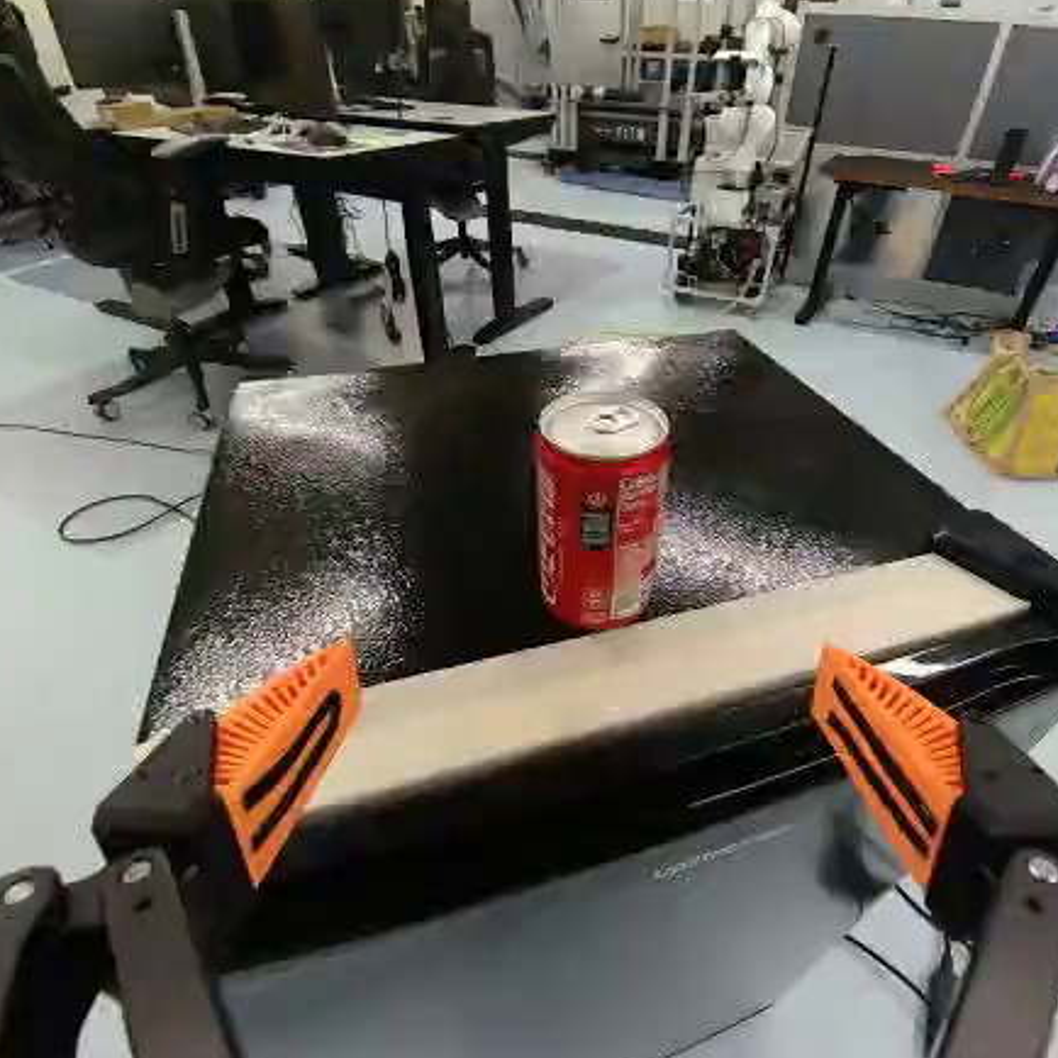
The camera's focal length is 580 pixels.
Width-wise, the red can comes in at 5.5 cm.
Judging from the image, the red can is about 11.0 cm long.
By my estimate, the red can is 23.2 cm from the camera.
